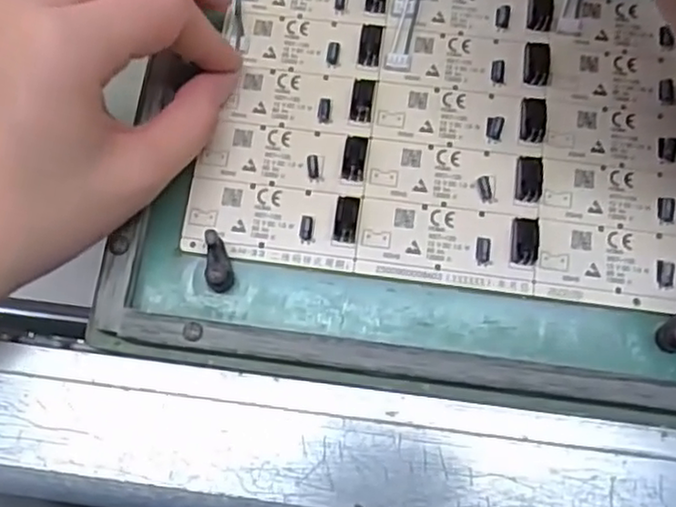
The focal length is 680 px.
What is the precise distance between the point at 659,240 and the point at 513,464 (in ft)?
0.324

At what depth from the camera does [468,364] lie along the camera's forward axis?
23.3 centimetres

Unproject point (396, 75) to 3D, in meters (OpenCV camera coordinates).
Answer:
(0.023, -0.070, 0.266)

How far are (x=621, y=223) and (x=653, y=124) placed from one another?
0.042m

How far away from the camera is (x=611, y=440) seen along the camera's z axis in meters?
0.232

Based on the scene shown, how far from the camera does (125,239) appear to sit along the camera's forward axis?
0.241 meters

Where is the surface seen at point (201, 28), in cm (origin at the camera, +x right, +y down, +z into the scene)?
(-4.6, -7.6, 22.7)

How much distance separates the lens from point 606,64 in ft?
0.874

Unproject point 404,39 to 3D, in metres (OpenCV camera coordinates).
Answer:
(0.026, -0.085, 0.268)

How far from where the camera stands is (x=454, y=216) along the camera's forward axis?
253 millimetres

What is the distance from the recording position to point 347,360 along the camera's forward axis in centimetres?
23.2

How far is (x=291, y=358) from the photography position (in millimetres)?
234

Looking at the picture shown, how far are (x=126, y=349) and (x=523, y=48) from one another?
0.190 meters

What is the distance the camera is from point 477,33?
27.0 cm

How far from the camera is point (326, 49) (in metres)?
0.268

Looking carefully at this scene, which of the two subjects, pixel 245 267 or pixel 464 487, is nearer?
pixel 464 487

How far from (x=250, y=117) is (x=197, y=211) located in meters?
0.042

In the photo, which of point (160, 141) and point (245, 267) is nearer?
point (160, 141)

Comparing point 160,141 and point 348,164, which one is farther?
point 348,164

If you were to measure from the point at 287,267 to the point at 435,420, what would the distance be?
75 millimetres

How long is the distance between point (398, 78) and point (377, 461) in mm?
143
